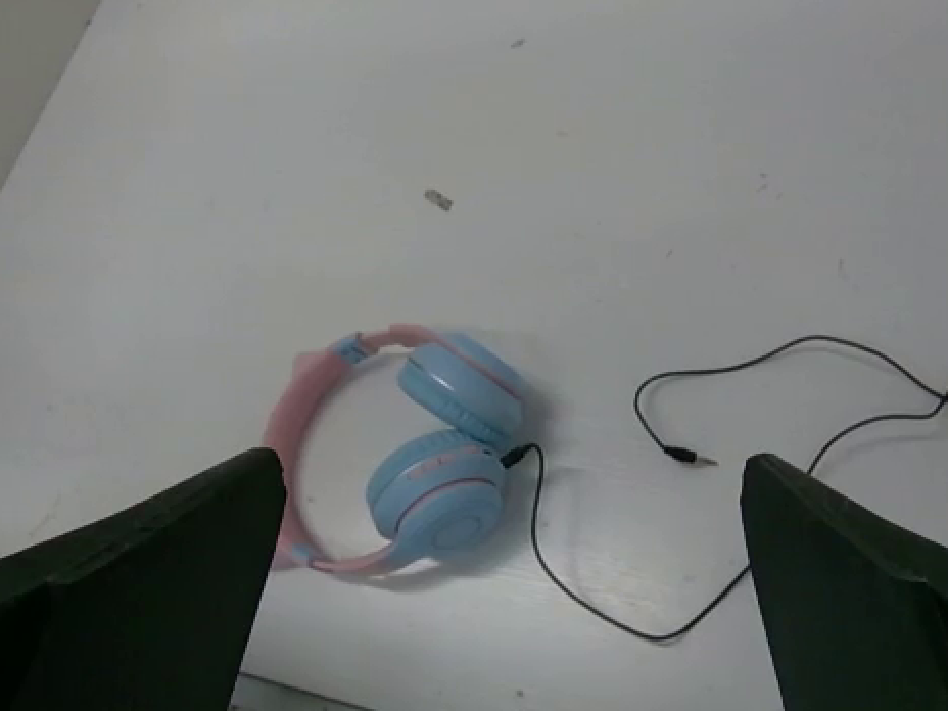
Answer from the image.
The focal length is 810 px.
Q: Please work out how wide the blue ear cup @ (x=436, y=381) is. A rough figure will do. Use a full sentence.
A: The blue ear cup @ (x=436, y=381) measures 2 in across.
Q: hey which is further back, the pink headband or the blue ear cup @ (x=436, y=381)
Use a full sentence.
A: Of the two, the pink headband and the blue ear cup @ (x=436, y=381), the farther is the pink headband.
Q: Before I go further, how long is the blue ear cup @ (x=436, y=381)? A rough figure will do. Use a full sentence.
A: In the real world, the longest dimension of the blue ear cup @ (x=436, y=381) is about 3 in.
Q: So how far is the blue ear cup @ (x=436, y=381) from the pink headband @ (x=319, y=370)? A rough figure will do. Use a full sentence.
A: The Euclidean distance from the blue ear cup @ (x=436, y=381) to the pink headband @ (x=319, y=370) measures 6 in.
